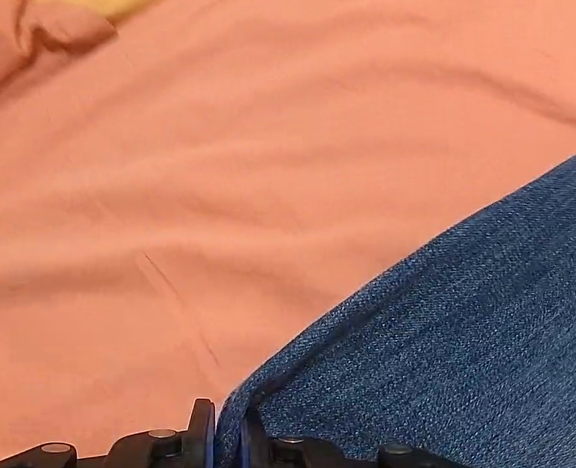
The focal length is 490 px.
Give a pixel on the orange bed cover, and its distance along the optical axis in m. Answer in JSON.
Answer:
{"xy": [163, 135], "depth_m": 0.307}

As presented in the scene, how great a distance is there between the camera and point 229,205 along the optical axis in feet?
0.829

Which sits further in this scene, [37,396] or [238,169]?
[238,169]

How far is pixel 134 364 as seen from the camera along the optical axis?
20.8 centimetres

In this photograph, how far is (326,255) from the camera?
8.68 inches

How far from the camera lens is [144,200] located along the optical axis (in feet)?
0.890

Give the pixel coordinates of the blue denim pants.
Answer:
[557, 279]

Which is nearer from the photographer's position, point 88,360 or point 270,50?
point 88,360

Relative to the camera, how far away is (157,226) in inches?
10.08

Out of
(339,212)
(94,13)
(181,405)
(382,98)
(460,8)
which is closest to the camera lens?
(181,405)

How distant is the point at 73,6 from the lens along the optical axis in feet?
1.527

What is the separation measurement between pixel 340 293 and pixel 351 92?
0.139 metres

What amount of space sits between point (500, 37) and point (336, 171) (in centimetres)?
16.7

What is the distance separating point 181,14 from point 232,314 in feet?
1.109

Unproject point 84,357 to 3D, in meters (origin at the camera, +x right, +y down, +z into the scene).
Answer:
(-0.098, 0.058, 0.216)

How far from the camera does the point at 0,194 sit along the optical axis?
1.059ft

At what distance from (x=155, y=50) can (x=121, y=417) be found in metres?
0.313

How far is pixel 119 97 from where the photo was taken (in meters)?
0.358

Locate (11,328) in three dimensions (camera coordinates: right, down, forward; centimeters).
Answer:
(-15.5, 5.0, 23.9)
